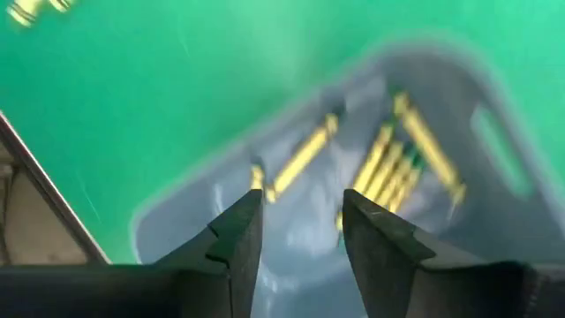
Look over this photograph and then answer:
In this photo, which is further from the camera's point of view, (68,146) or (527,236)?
(68,146)

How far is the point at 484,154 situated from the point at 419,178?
4.3cm

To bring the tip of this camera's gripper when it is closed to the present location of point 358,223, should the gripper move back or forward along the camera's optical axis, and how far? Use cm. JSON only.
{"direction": "back", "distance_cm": 2.0}

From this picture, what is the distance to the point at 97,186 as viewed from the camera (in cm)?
26.7

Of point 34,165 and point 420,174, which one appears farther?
point 34,165

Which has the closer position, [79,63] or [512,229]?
[512,229]

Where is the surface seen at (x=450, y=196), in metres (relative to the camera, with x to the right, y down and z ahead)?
(0.118, 0.027, 0.196)

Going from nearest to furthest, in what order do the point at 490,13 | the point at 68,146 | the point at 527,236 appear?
the point at 490,13 → the point at 527,236 → the point at 68,146

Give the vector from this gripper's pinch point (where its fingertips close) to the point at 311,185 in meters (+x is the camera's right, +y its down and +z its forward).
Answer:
(0.013, 0.003, 0.109)

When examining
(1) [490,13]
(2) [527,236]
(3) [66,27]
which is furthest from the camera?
(3) [66,27]

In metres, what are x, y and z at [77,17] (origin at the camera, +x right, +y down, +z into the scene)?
(-0.162, -0.112, 0.226)

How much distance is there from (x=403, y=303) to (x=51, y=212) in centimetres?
34.3

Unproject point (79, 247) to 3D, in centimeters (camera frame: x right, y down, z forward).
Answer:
(-20.7, 9.4, 29.3)

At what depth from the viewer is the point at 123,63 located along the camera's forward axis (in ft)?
0.748

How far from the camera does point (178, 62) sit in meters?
0.218

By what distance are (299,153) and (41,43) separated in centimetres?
23.8

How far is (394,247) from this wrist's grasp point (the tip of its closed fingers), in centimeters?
4.4

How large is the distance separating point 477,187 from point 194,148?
20.9 cm

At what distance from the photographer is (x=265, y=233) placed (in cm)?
23.7

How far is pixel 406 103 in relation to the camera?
0.186 metres

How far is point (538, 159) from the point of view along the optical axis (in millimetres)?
181

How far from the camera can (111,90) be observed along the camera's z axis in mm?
237

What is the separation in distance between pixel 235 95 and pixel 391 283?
0.571 feet

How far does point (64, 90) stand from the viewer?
0.247 metres

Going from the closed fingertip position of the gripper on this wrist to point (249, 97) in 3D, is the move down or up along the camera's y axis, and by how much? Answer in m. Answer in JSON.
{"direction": "up", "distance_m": 0.062}

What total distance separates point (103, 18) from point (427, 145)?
25.8 cm

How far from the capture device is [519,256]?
0.198 m
